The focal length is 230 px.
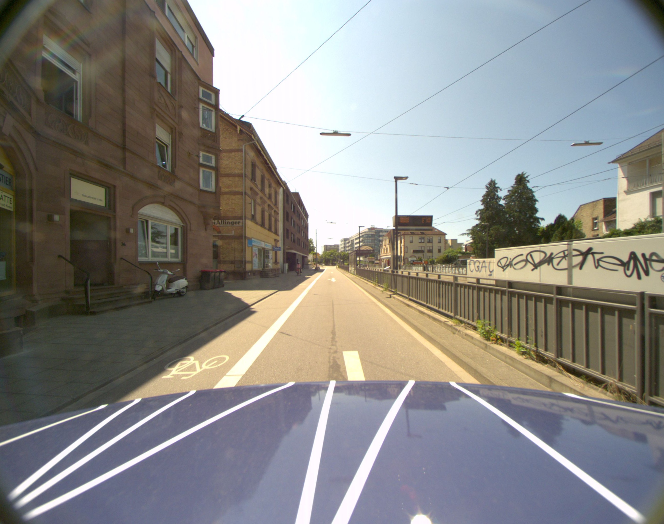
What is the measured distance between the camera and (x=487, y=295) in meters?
3.80

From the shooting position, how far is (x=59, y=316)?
594cm

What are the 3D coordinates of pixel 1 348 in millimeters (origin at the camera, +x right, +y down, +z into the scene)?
(-5057, 1272, 3550)

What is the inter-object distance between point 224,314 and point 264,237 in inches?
743

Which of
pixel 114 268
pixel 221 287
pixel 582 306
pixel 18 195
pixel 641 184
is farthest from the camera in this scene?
pixel 641 184

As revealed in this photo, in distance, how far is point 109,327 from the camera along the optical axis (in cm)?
567

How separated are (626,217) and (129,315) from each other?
1318 inches

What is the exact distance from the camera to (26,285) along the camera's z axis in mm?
5429

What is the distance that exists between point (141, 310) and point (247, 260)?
506 inches

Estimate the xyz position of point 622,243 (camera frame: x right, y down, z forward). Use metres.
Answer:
(23.77, -1.69, 19.16)

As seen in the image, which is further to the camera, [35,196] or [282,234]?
[282,234]

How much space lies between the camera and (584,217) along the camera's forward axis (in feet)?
141

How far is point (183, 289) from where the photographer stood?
972cm

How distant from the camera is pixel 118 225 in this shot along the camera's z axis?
25.8 ft

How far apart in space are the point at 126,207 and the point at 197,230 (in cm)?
438

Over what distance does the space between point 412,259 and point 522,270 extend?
226 ft

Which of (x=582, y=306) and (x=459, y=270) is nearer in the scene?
(x=582, y=306)

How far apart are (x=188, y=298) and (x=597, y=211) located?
6087 cm

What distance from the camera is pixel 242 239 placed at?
19850 mm

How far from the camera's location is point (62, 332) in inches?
206

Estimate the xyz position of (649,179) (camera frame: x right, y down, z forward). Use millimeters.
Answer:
(26006, -6993, 19213)

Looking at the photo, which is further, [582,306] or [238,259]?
[238,259]

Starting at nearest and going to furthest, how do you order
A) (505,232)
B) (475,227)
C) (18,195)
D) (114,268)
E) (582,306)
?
(582,306)
(18,195)
(114,268)
(505,232)
(475,227)
